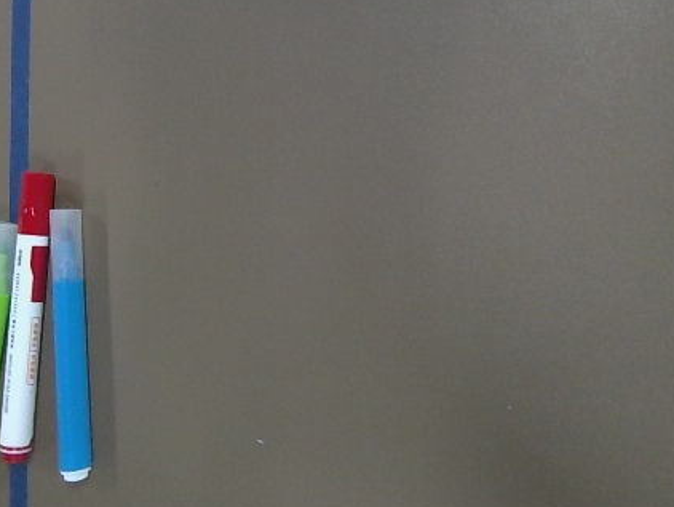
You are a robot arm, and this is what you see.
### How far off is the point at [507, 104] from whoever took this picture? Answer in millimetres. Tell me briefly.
Depth: 330mm.

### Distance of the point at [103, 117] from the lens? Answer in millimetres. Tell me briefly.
It's about 360mm away.

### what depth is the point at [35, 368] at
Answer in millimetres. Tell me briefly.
About 361mm from the camera.

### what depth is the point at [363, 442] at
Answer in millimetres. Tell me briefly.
I'd estimate 344mm.

